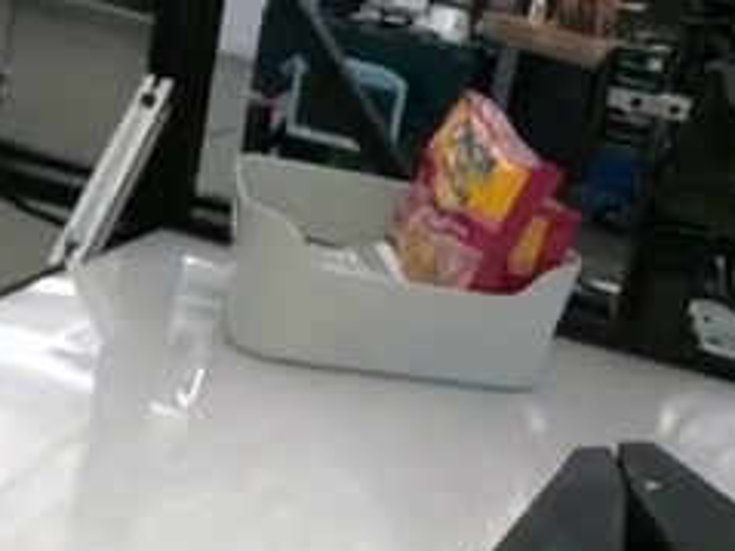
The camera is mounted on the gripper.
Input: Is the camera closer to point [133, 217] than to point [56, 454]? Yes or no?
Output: no
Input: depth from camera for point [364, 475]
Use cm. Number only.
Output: 44.8
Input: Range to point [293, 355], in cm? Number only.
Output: 54.4
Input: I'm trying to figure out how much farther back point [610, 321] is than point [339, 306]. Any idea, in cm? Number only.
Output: 15.5
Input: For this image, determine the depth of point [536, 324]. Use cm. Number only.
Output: 55.2
